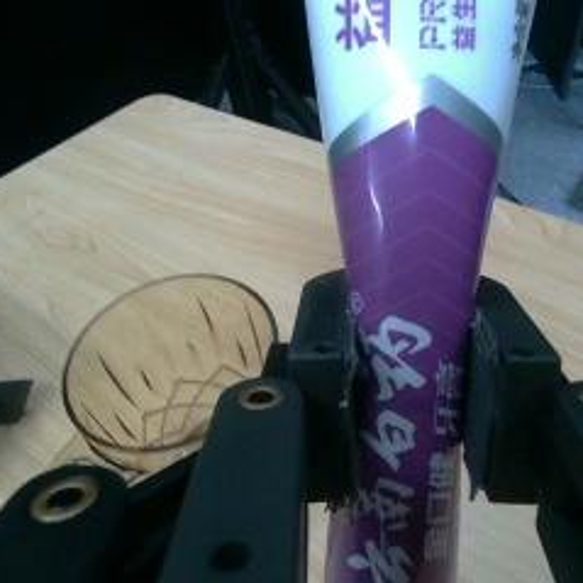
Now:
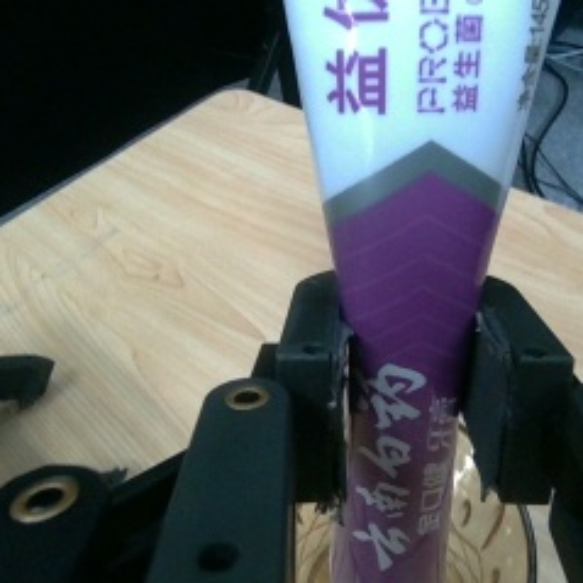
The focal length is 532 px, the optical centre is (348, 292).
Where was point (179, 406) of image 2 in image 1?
[86, 340]
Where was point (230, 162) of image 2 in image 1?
[146, 153]
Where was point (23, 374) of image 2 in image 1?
out of view
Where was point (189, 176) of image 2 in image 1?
[109, 166]
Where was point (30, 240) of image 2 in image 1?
out of view
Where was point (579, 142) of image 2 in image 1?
[514, 148]
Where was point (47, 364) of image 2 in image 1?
out of view
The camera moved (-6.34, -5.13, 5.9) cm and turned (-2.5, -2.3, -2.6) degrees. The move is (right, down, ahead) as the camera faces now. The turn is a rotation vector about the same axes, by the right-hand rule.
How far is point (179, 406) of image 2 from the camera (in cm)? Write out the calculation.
Match in image 1: (86, 340)
Lens distortion: small
Corrected for the turn = (86, 340) rotated by (2.5, 2.3, 2.6) degrees = (111, 305)
Shift in y = 305 - 406 = -101 px
Pixels from centre = 305 - 292 = 13 px
Depth = (focal length * move down - pixels from centre * move ahead) / shift = (532 * (-5.13) - 13 * 5.9) / (-101) = (-2729.16 - 76.7) / (-101) = -2805.86 / (-101) = 27.8 cm
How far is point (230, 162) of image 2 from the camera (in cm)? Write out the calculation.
Match in image 1: (146, 153)
Lens distortion: small
Corrected for the turn = (146, 153) rotated by (2.5, 2.3, 2.6) degrees = (175, 121)
Shift in x = 175 - 230 = -55 px
Pixels from centre = 175 - 348 = -173 px
Depth = (focal length * move right - pixels from centre * move ahead) / shift = (532 * (-6.34) - (-173) * 5.9) / (-55) = (-3372.88 - (-1020.7)) / (-55) = -2352.18 / (-55) = 42.8 cm
